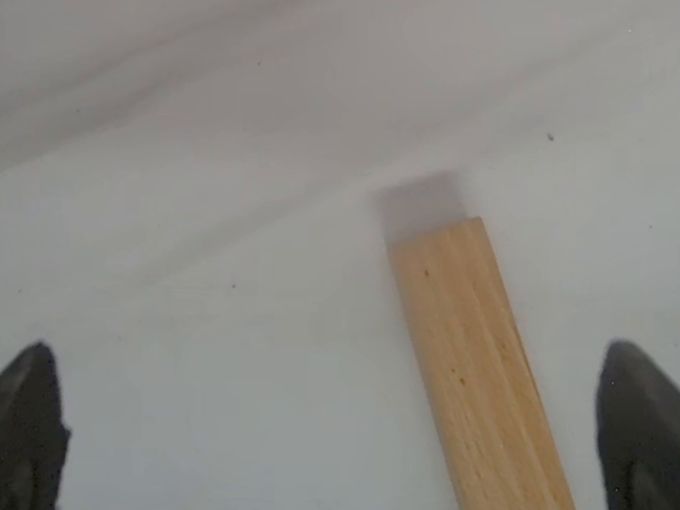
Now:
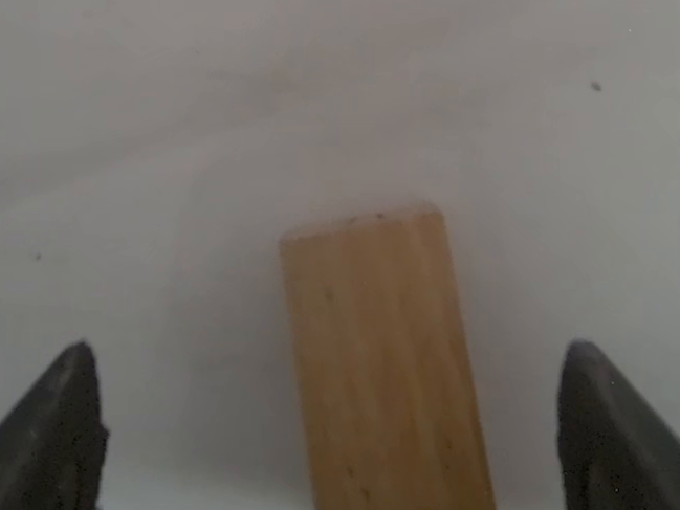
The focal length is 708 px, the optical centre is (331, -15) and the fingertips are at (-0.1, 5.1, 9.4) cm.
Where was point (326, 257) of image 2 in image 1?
[420, 251]
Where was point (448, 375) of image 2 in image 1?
[498, 308]
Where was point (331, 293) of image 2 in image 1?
[426, 271]
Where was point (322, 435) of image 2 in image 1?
[429, 353]
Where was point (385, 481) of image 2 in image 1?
[471, 372]
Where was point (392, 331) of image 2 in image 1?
[464, 288]
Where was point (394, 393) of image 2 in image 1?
[470, 322]
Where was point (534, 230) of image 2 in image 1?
[531, 224]
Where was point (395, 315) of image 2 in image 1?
[464, 279]
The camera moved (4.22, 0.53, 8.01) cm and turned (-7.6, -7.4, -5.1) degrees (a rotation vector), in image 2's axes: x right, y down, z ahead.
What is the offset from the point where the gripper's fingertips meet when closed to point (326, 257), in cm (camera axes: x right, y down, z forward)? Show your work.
Same point in image 1: (420, 251)
Lens distortion: small
Corrected for the turn = (420, 251) rotated by (7.6, 7.4, 5.1) degrees = (490, 164)
Disparity in x = 490 - 326 = 164 px
Pixels from centre = 490 - 331 = 159 px
Depth = (focal length * move right - pixels from centre * move ahead) / disparity = (708 * 4.22 - 159 * 8.01) / 164 = (2987.76 - 1273.59) / 164 = 1714.17 / 164 = 10.5 cm
Right of the camera: about -0.1 cm
Down from the camera: about 3.8 cm
Offset = (right, down, depth) - fingertips = (-0.1, 3.8, 10.5) - (-0.1, 5.1, 9.4) = (0.0, -1.3, 1.1) cm
Between the fingers? no
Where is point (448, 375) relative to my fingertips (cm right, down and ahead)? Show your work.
Same point in image 1: (498, 308)
Lens distortion: small
Corrected for the turn = (498, 308) rotated by (7.6, 7.4, 5.1) degrees = (561, 227)
Disparity in y = 227 - 375 = -148 px
Pixels from centre = 227 - (-15) = 242 px
Depth = (focal length * move down - pixels from centre * move ahead) / disparity = (708 * 0.53 - 242 * 8.01) / (-148) = (375.24 - 1938.42) / (-148) = -1563.18 / (-148) = 10.6 cm
Right of the camera: about 1.7 cm
Down from the camera: about 5.5 cm
Offset = (right, down, depth) - fingertips = (1.7, 5.5, 10.6) - (-0.1, 5.1, 9.4) = (1.8, 0.4, 1.2) cm
Between the fingers? maybe
